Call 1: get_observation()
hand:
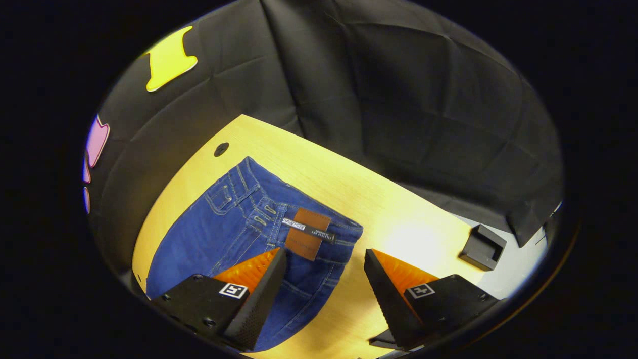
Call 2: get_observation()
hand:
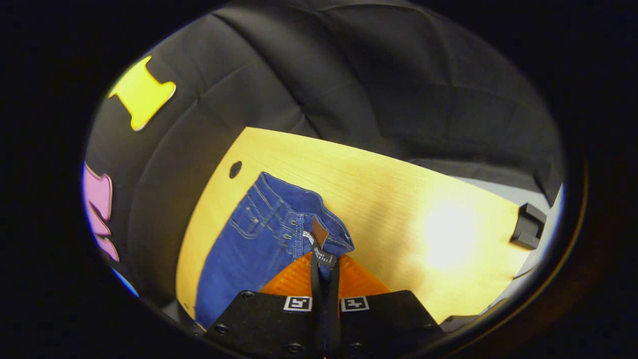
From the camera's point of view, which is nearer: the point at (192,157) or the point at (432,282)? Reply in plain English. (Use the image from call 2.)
the point at (432,282)

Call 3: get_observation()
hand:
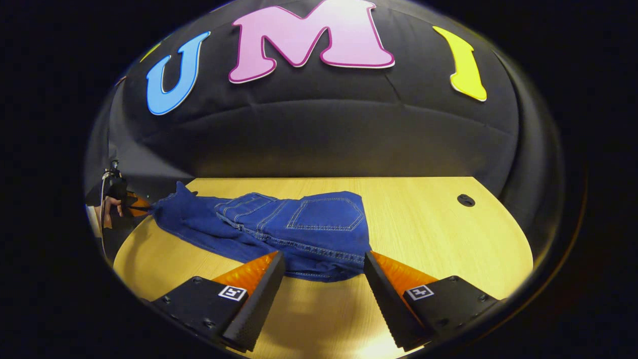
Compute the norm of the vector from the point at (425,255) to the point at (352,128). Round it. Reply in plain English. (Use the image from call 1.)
Just about 62 centimeters.

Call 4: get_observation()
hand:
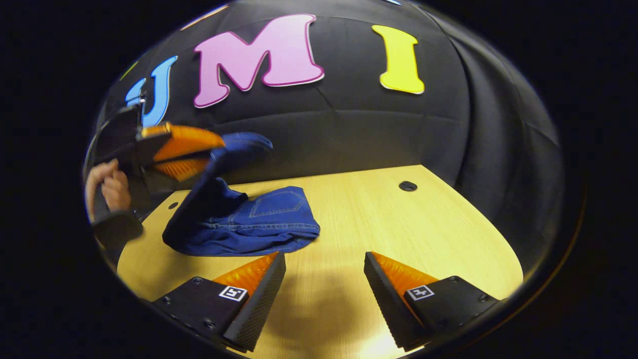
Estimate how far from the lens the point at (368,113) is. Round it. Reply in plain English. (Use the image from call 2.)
58 centimeters, roughly.

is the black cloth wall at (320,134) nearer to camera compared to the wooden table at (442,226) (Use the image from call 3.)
no

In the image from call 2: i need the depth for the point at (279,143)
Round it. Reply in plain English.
Its depth is about 36 centimeters.

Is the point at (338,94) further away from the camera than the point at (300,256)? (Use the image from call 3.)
yes

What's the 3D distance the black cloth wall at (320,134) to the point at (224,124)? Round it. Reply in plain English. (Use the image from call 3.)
roughly 25 centimeters

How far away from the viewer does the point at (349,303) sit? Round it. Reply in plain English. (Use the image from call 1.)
Depth: 14 centimeters.

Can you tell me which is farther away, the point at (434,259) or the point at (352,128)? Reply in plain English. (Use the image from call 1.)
The point at (352,128) is more distant.

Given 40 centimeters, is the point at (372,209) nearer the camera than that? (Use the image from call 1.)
yes

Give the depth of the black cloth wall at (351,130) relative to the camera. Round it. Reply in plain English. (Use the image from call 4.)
The camera is 42 centimeters from the black cloth wall at (351,130).

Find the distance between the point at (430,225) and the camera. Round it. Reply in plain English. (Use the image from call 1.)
I'd say 18 centimeters.

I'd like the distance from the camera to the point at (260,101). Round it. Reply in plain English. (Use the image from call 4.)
I'd say 35 centimeters.

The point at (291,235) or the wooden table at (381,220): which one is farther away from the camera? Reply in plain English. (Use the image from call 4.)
The wooden table at (381,220) is further.

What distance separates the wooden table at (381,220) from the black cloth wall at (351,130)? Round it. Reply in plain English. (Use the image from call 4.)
That's roughly 28 centimeters.

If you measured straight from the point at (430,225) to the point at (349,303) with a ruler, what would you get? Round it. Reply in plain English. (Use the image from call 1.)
roughly 16 centimeters

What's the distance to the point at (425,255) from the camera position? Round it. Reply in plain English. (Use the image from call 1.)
Looks like 15 centimeters.

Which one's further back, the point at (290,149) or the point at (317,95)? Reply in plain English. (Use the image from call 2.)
The more distant is the point at (317,95).

